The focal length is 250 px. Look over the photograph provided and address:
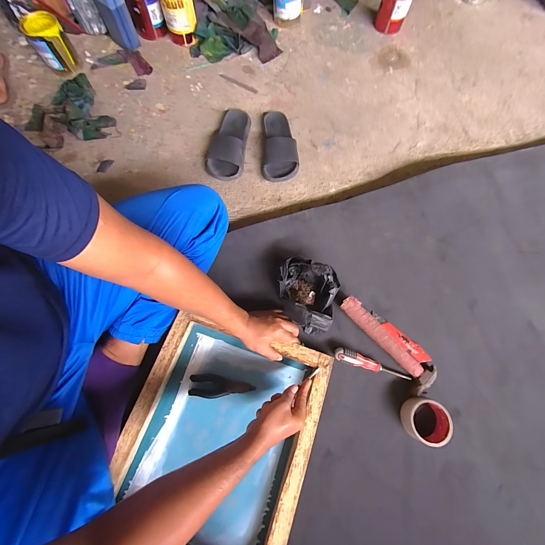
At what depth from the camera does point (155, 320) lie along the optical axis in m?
0.562

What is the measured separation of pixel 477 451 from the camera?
21.15 inches

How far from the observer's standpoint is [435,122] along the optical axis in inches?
34.89

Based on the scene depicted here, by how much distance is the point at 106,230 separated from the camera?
30.4 centimetres

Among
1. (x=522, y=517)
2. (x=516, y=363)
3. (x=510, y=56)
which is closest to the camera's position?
(x=522, y=517)

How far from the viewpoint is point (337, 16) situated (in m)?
1.055

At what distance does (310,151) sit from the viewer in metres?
0.864

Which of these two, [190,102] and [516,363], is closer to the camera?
[516,363]

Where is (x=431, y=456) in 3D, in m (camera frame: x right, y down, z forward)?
(0.340, 0.394, 0.541)

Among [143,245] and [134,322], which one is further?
[134,322]

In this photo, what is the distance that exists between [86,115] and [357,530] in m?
1.288

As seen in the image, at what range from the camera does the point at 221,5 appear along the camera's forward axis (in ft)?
3.112

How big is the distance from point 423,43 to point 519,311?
106.9 centimetres

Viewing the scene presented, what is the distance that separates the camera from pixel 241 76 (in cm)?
93.2

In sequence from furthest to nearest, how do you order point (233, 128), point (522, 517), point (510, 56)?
point (510, 56) → point (233, 128) → point (522, 517)

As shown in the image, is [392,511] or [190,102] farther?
[190,102]

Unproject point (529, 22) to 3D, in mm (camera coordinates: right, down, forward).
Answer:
(1015, -985, 1008)

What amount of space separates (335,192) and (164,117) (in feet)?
2.026

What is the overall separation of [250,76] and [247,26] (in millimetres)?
199

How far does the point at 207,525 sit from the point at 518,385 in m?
0.728

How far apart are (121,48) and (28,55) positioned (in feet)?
0.935

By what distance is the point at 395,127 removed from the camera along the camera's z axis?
2.914 ft

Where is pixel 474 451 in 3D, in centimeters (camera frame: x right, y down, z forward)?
(42.8, 38.1, 53.8)
